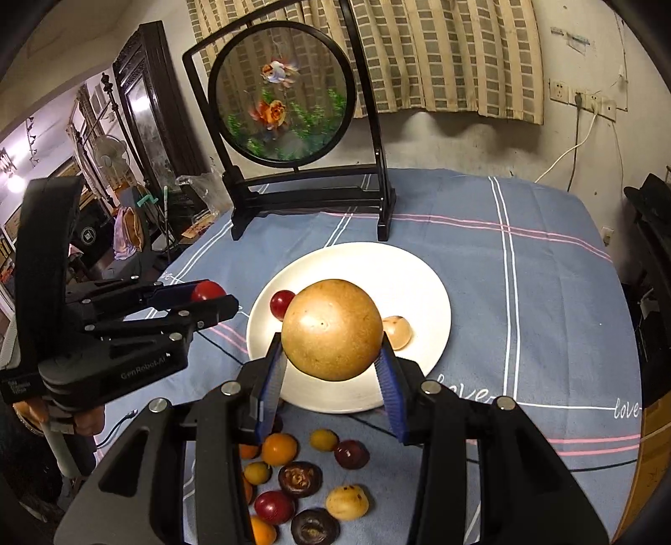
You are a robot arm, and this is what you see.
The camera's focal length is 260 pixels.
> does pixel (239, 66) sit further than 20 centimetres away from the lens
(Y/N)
Y
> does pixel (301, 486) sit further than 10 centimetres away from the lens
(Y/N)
Y
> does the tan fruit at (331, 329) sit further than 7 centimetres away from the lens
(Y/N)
Y
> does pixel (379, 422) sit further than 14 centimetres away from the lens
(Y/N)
Y
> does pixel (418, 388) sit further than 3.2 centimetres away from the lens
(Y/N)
Y
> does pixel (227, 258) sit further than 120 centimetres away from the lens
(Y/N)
N
